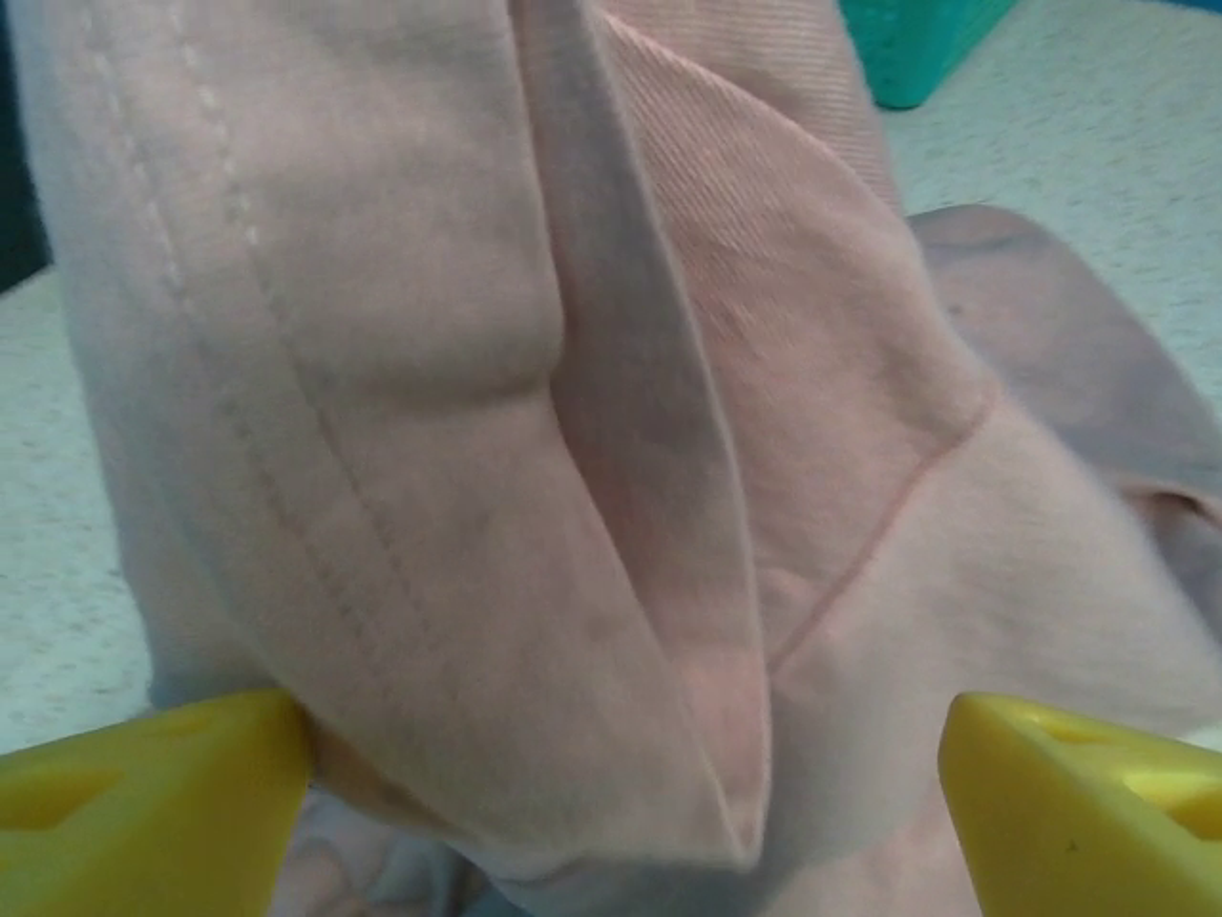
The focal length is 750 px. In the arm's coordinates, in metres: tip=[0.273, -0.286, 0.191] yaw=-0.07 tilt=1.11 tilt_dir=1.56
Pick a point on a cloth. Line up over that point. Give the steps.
Cloth: pixel (401, 501)
Spot straight below the gripper: (695, 892)
Gap right in the image ≈ -0.018 m
Gap up in the image ≈ 0.013 m
Image right, in the arm's axes = (cos(yaw), sin(yaw)) = (cos(-0.07), sin(-0.07)) = (0.998, -0.070)
Image up, in the arm's axes = (-sin(yaw), cos(yaw)) = (0.070, 0.998)
Move = gap right × image right + gap up × image up = -0.018 × (0.998, -0.070) + 0.013 × (0.070, 0.998) = (-0.017, 0.014) m
Target = tip + move = (0.273, -0.286) + (-0.017, 0.014) = (0.256, -0.272) m
Length of the move = √((-0.017)² + 0.014²) = 0.022 m
Lined up before moving (within 0.02 m)? 0.022 ≥ 0.02, so no
